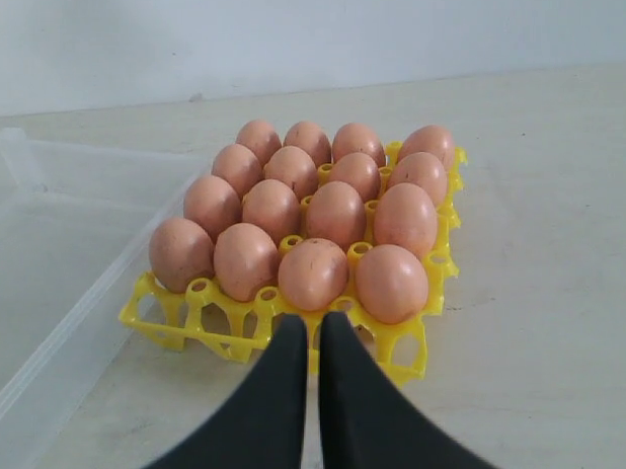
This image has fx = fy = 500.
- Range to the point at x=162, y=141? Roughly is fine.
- 579 mm
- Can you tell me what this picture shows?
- Brown eggs sit in rows in a yellow tray on a pale surface, with a whitish, translucent container to the left and dark gripper tips at the bottom.
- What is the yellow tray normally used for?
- It is used to hold eggs upright and keep them from rolling or breaking.
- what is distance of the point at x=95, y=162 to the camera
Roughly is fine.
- 464 mm
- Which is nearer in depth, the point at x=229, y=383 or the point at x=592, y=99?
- The point at x=229, y=383
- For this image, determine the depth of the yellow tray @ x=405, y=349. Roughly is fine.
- 301 mm
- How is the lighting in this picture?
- Bright and even
